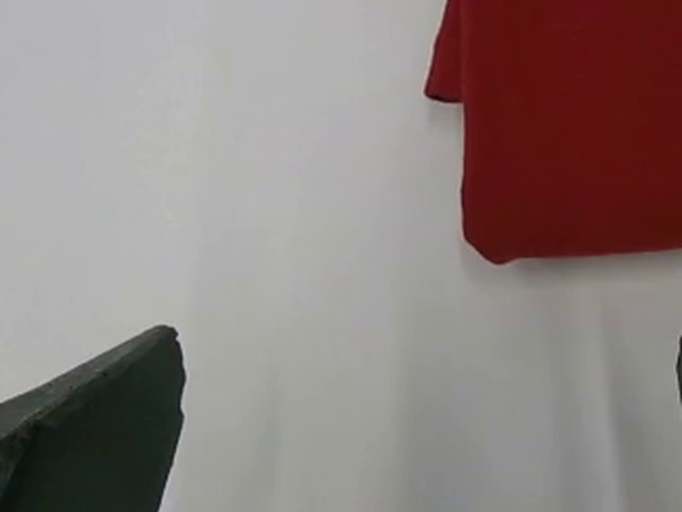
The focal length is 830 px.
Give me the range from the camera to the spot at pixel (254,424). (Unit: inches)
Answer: 9.5 in
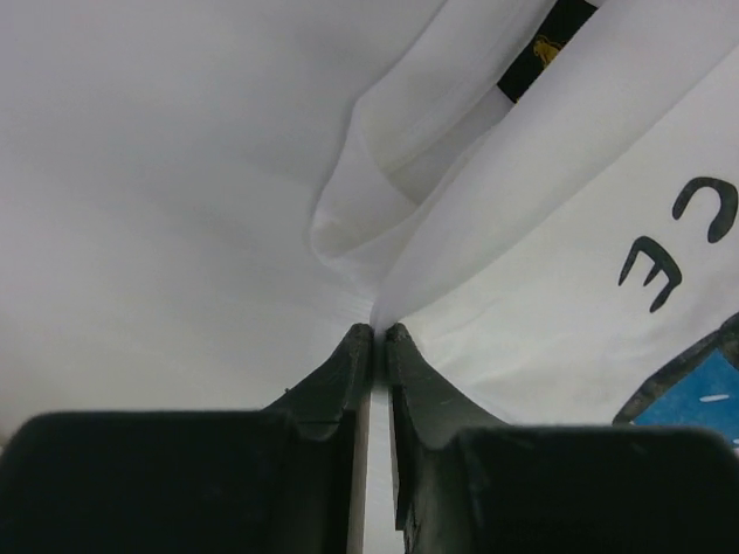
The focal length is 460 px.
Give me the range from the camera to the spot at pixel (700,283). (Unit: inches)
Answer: 6.9 in
